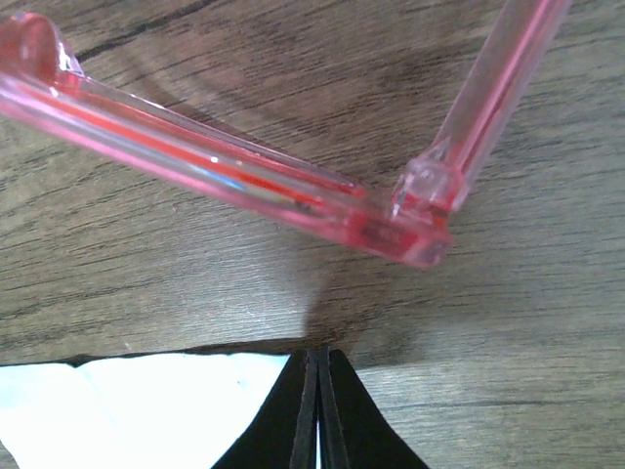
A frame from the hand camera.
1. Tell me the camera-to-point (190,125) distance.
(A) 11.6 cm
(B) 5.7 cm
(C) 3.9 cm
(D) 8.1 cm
D
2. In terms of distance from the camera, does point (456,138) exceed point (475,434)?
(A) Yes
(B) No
B
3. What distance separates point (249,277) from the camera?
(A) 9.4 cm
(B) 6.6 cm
A
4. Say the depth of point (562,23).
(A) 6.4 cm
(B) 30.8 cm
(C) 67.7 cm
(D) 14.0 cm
A
